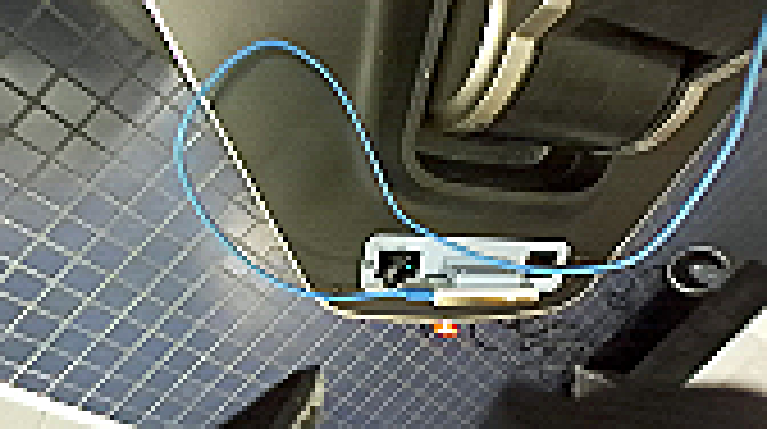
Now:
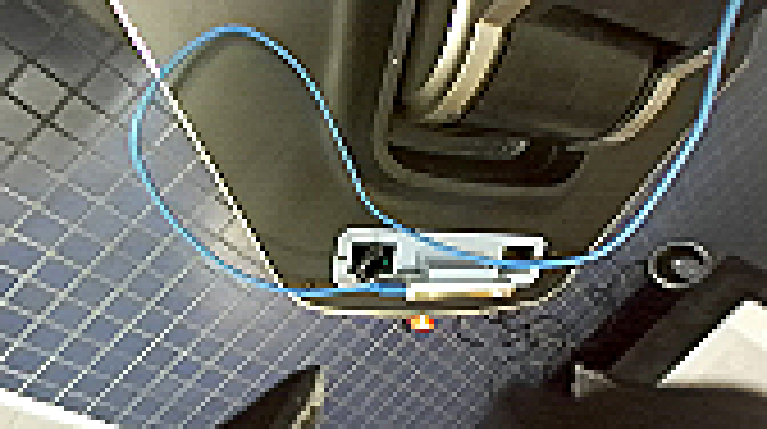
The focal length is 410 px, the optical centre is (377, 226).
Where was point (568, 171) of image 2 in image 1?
[595, 175]
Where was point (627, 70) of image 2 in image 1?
[655, 80]
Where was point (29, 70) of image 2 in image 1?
[61, 82]
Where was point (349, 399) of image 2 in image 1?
[366, 403]
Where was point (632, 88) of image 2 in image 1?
[659, 97]
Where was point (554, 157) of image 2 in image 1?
[577, 163]
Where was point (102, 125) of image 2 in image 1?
[129, 134]
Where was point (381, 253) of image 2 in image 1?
[408, 258]
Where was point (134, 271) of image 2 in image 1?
[157, 276]
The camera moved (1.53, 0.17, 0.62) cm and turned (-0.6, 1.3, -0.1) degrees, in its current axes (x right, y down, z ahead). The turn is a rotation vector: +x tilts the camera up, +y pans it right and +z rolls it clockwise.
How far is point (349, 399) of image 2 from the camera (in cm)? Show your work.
Same point in image 1: (366, 403)
Lens distortion: small
Corrected for the turn = (366, 403) rotated by (0.6, -1.3, 0.1) degrees = (356, 398)
Shift in x = 356 - 349 = 7 px, too small to triangulate
Depth by eye ≈ 94.2 cm
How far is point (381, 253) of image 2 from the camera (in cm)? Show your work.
Same point in image 1: (408, 258)
Lens distortion: small
Corrected for the turn = (408, 258) rotated by (0.6, -1.3, 0.1) degrees = (399, 254)
Shift in x = 399 - 381 = 18 px
Pixels from centre = 399 - 377 = 22 px
Depth = (focal length * move right - pixels from centre * move ahead) / shift = (410 * 1.53 - 22 * 0.62) / 18 = (627.3 - 13.64) / 18 = 613.66 / 18 = 34.1 cm
